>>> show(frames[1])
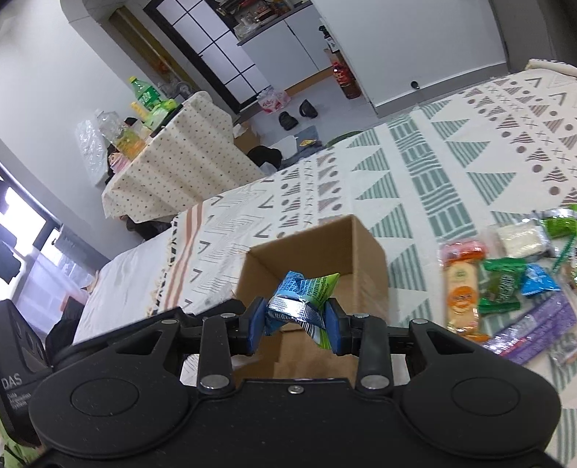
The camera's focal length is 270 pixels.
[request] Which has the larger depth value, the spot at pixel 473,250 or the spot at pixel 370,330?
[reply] the spot at pixel 473,250
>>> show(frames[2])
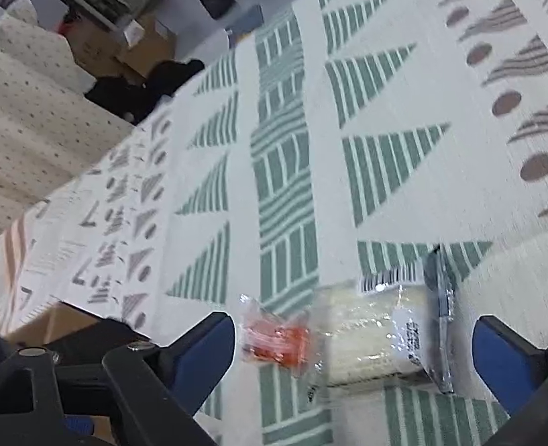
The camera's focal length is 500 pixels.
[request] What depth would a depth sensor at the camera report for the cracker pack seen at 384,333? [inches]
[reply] 8 in
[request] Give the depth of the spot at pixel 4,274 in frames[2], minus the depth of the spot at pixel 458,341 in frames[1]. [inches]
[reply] 28 in
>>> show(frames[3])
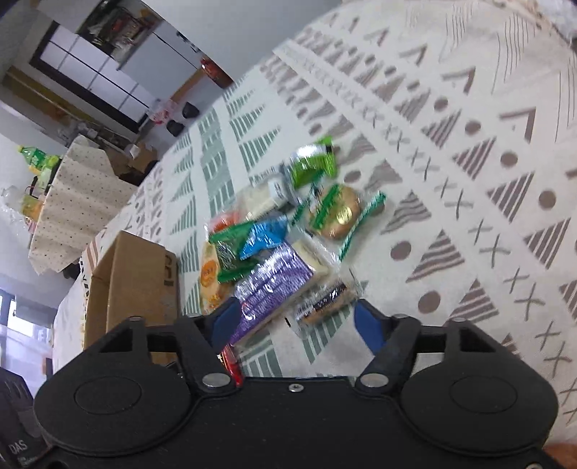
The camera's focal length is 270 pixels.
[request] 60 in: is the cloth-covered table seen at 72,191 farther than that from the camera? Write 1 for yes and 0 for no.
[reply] 0
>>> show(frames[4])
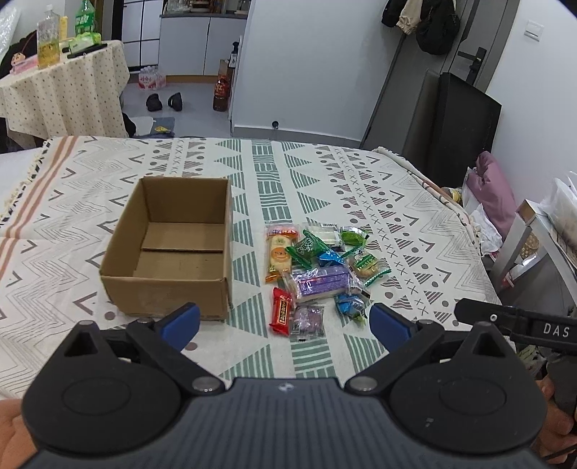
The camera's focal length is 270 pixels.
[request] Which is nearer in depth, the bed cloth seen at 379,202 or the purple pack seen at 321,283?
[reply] the purple pack
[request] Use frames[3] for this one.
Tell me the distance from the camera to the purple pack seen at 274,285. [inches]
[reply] 9 in
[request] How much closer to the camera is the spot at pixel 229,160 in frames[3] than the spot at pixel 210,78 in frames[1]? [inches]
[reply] 96 in
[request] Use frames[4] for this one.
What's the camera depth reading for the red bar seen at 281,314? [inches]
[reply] 14 in
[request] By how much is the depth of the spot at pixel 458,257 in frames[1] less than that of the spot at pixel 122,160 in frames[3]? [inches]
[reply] 62 in
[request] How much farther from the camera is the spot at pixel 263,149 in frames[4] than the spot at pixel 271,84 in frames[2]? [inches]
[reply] 10 in
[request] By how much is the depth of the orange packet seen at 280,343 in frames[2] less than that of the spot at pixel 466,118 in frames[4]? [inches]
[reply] 17 in
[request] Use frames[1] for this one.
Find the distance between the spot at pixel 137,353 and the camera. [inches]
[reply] 3 in
